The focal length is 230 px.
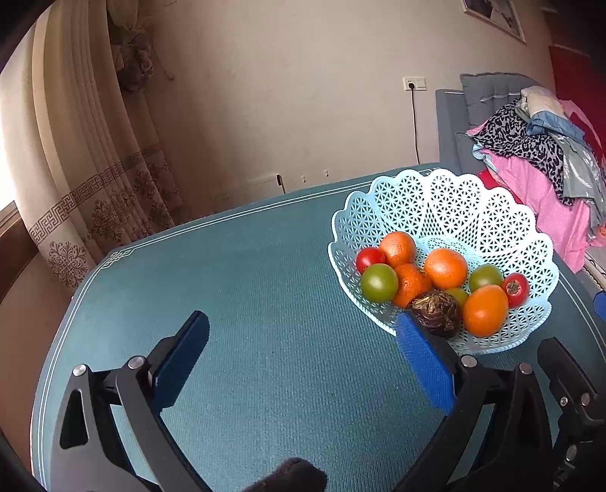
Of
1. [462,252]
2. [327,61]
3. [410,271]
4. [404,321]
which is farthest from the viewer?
[327,61]

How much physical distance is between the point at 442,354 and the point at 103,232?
794mm

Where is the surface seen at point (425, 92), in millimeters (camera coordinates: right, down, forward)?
(820, -1011, 1103)

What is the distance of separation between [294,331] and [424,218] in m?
0.192

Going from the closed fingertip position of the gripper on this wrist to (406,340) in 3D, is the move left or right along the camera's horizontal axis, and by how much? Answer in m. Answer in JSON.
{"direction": "right", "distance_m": 0.050}

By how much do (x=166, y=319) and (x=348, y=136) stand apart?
1324mm

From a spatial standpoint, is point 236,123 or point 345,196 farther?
point 236,123

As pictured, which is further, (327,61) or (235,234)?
(327,61)

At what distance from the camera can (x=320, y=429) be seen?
0.125 m

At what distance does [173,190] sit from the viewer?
115.4 cm

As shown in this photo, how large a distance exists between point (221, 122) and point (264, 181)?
433 millimetres

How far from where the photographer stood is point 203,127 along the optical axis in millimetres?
1071

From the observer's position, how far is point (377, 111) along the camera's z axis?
1166 mm

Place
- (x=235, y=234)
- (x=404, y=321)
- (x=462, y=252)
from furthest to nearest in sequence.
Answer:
(x=235, y=234) → (x=462, y=252) → (x=404, y=321)

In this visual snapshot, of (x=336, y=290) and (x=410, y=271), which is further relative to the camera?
(x=336, y=290)

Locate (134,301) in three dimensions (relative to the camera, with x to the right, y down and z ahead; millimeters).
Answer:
(-238, 77, 265)

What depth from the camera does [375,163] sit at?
135.3cm

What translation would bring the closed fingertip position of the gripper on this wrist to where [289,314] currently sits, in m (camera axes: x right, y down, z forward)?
(-0.010, 0.028, 0.082)

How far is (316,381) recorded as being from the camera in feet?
0.512

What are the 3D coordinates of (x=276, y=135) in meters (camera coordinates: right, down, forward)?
(-0.133, -0.621, 1.180)

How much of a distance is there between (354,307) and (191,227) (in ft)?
1.118

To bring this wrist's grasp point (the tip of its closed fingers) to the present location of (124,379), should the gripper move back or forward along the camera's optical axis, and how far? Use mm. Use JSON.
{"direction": "back", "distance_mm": 81}

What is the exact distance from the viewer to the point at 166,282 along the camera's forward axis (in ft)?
0.939

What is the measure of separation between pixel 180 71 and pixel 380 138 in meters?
1.242

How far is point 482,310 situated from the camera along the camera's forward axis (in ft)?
0.389

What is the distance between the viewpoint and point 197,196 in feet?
4.223

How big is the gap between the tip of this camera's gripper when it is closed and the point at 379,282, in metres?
0.063
